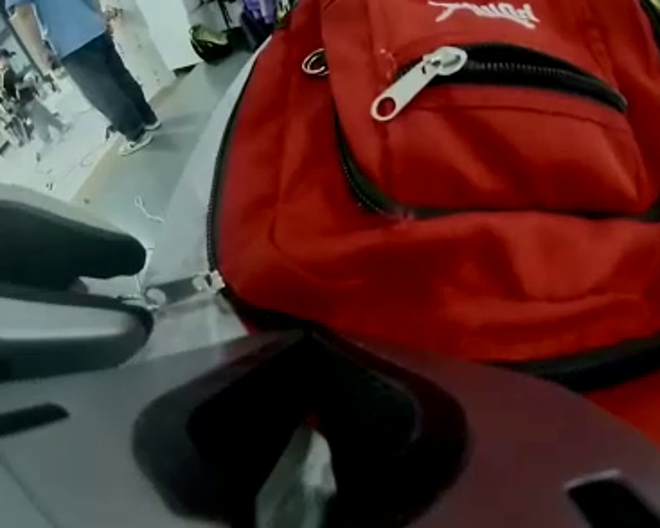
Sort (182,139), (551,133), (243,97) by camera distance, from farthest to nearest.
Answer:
(182,139) → (243,97) → (551,133)

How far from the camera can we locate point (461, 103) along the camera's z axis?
3.67 inches

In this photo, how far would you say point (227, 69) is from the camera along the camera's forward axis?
1.83 meters

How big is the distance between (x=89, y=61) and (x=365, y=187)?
183.2cm

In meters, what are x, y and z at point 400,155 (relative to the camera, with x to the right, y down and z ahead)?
(0.030, -0.044, 0.106)

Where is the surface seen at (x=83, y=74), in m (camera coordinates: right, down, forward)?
(-1.374, -0.966, 0.914)

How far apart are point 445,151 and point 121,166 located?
2.00 meters

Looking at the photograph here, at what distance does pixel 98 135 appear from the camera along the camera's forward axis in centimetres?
219.8

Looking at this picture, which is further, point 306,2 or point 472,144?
point 306,2

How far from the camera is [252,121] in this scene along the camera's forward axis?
15.2 cm

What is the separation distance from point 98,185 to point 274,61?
75.86 inches

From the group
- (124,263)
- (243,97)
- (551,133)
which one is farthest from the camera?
(243,97)

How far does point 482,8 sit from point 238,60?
8.461ft

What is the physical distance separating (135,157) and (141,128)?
198 millimetres

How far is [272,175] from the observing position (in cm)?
14.0

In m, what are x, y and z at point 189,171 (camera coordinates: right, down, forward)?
(-0.107, -0.067, 0.182)

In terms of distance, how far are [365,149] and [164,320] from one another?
14.1cm

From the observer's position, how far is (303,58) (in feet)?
0.59

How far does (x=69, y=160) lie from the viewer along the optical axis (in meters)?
2.14

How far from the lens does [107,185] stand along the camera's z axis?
1353mm

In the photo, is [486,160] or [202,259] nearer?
[486,160]

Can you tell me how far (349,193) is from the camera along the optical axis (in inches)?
4.85
